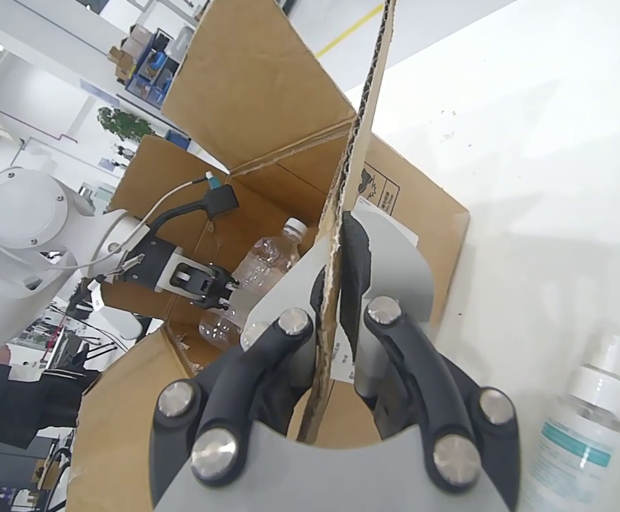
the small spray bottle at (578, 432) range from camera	16 cm
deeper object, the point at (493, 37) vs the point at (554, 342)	the point at (493, 37)
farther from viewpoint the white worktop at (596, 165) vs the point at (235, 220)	the point at (235, 220)
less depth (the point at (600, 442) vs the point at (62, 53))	the point at (600, 442)
